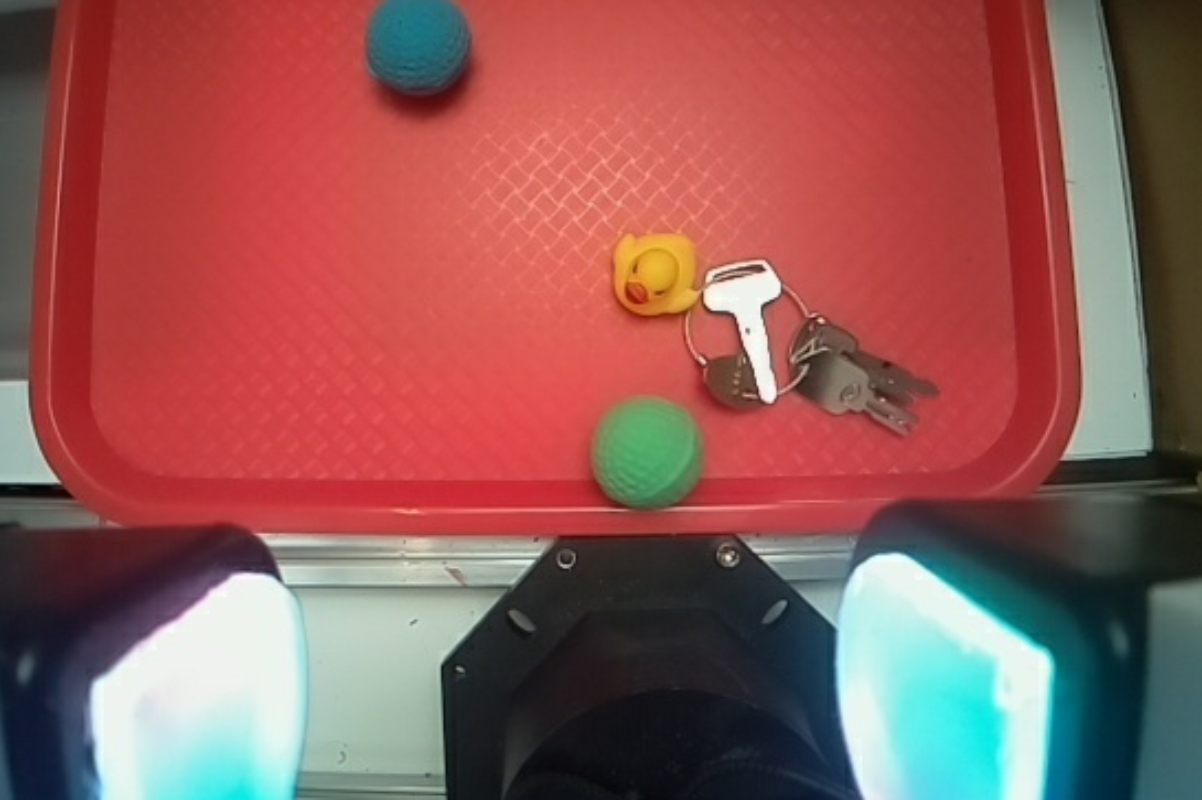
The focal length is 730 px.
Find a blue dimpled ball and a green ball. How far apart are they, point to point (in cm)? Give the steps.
Blue dimpled ball: pixel (420, 40), depth ≈ 27.5 cm
Green ball: pixel (645, 450), depth ≈ 25.9 cm
Difference in the image plane ≈ 17.4 cm
Depth difference = 27.5 - 25.9 = 1.6 cm
Distance = √(difference in the image plane² + depth difference²) = √(17.4² + 1.6²) = 17.5 cm
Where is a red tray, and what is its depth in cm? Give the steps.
Position in the image: (316, 408)
Edges: (45, 166), (1059, 166)
Size in pixels = 1059 - 45 = 1014 px
Physical size ≈ 41.0 cm
Depth = focal length · physical size / size in pixels = 730 · 41.0 / 1014 = 29.5 cm
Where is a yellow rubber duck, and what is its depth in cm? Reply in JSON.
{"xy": [651, 276], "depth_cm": 26.8}
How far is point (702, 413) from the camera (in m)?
0.288
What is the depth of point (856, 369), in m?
0.282
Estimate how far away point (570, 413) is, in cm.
29.0
